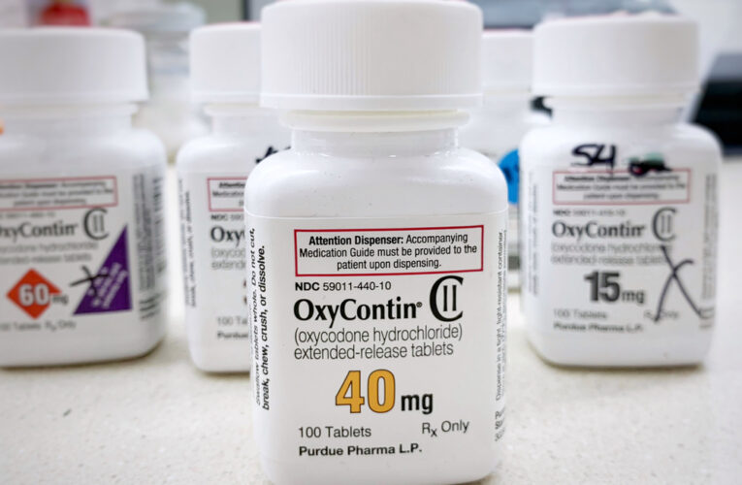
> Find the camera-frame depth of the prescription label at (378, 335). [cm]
23.2 centimetres
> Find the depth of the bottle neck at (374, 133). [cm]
23.3 centimetres
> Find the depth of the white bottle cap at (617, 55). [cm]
28.3 centimetres
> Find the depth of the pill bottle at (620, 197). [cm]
28.9 centimetres
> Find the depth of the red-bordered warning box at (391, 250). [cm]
22.9 centimetres
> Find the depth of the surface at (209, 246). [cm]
29.2 centimetres
